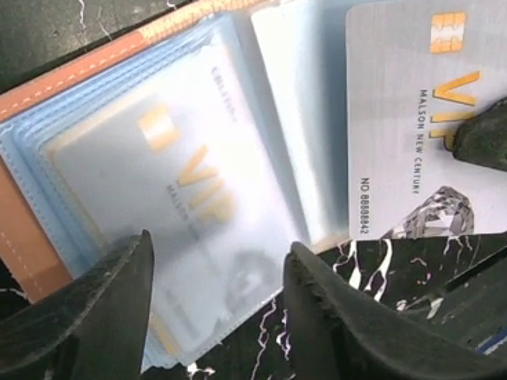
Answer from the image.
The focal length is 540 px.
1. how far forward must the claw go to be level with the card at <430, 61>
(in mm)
39 mm
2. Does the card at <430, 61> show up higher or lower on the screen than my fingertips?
higher
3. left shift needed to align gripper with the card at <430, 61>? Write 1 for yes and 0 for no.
0
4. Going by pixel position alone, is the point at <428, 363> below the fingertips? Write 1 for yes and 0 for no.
1
